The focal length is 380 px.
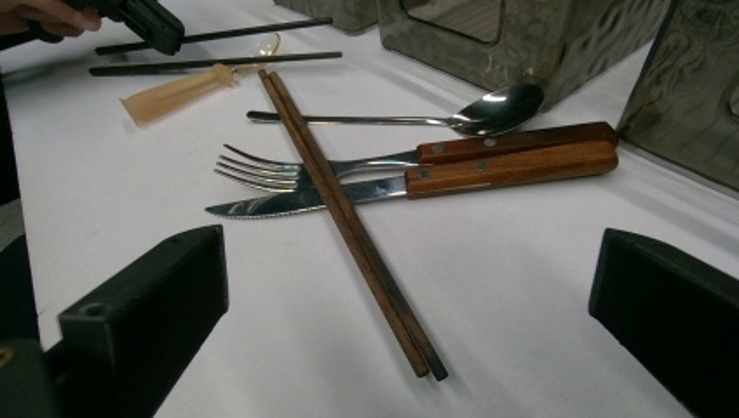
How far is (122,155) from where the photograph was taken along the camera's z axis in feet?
0.817

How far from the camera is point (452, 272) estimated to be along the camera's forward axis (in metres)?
0.155

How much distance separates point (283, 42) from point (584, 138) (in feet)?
0.860

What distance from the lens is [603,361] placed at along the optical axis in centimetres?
12.5

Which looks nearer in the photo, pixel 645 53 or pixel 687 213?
pixel 687 213

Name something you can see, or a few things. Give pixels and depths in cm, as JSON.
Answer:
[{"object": "metal spoon", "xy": [488, 108], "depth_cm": 20.7}, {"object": "fork", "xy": [288, 171], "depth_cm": 21.0}, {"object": "brown wooden chopsticks", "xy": [349, 213], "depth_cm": 17.8}]

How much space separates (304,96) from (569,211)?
0.185 metres

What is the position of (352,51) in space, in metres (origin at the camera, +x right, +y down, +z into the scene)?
(-0.012, -0.128, 0.301)

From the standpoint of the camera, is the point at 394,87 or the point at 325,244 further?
the point at 394,87

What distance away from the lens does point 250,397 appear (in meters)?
0.133

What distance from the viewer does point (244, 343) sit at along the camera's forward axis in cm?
14.7

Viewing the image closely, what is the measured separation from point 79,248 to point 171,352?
173 millimetres

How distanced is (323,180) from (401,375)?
4.04 inches

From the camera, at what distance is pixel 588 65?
0.707 feet

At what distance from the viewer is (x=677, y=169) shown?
0.173 meters

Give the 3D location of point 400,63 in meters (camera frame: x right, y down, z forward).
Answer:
(0.023, -0.108, 0.277)

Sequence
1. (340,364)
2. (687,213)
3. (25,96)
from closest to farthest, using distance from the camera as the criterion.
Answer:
(340,364) < (687,213) < (25,96)

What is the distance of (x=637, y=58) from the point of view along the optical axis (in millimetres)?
239
